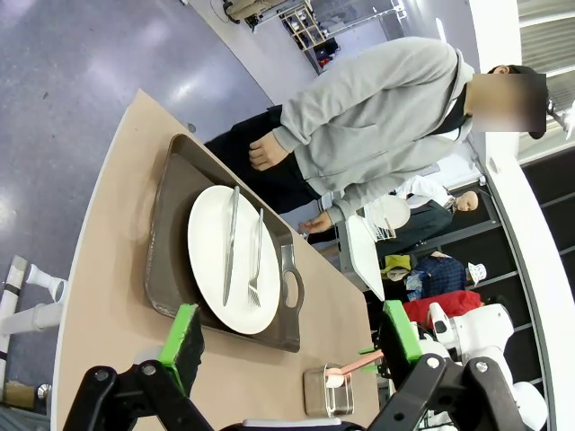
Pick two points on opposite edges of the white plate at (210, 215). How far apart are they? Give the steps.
Real size ~ 25.0 cm
Edge pixels: (213, 187), (253, 333)
Size in pixels = sqrt((253 - 213)**2 + (333 - 187)**2) = 151 px
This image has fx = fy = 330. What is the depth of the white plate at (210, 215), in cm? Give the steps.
Distance from the camera = focal length * real size / size in pixels = 330 * 25.0 / 151 = 54.6 cm
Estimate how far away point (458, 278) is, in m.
2.965
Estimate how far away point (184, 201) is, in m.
0.487
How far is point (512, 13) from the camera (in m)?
2.066
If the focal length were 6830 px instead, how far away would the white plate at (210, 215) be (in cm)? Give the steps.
Distance from the camera = focal length * real size / size in pixels = 6830 * 25.0 / 151 = 1130.8 cm
